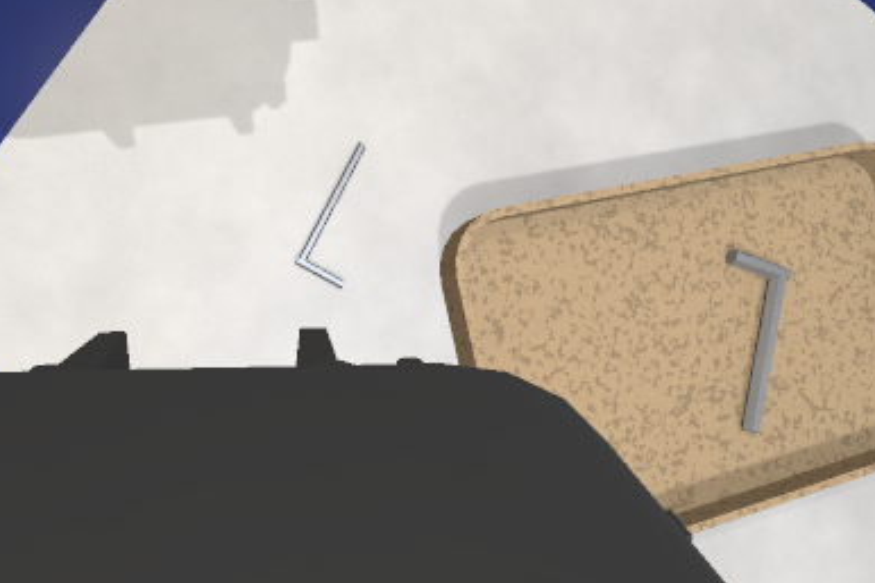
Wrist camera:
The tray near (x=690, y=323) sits 23 centimetres from the gripper's fingertips.
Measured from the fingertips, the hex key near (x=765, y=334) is 26 centimetres away.
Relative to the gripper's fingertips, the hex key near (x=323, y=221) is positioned 2 centimetres right, 1 centimetre up and 12 centimetres forward.
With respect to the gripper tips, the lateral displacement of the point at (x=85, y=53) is 6 centimetres left.
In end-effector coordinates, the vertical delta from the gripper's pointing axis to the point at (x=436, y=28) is 8 centimetres up.
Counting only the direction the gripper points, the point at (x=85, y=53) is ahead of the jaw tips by 12 centimetres.
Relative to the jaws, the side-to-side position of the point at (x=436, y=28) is 7 centimetres right.
